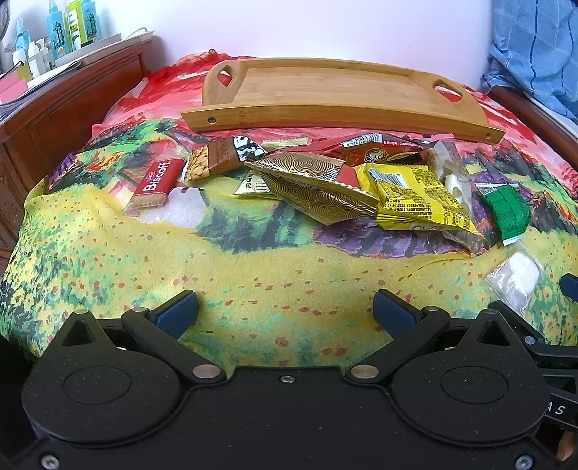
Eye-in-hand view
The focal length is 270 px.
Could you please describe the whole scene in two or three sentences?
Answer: A table covered with a colourful, patterned cloth holds an assortment of wrapped items in red, brown, gold, yellow, green and clear or white packaging. Behind them is an empty light-brown tray with handles, and a wooden surface with bottles on it is at the upper left. A black gripper with blue-tipped fingers reaches in from the bottom of the view.
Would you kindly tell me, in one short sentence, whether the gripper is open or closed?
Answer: The gripper is open.
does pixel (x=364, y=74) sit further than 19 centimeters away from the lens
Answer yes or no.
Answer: Yes
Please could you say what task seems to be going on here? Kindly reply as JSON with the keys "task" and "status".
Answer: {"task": "possibly picking up the packaged items and placing them on the tray", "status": "nothing is held and the tray is empty"}
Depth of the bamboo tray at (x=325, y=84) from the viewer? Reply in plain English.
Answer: The camera is separated from the bamboo tray at (x=325, y=84) by 34.7 centimeters.
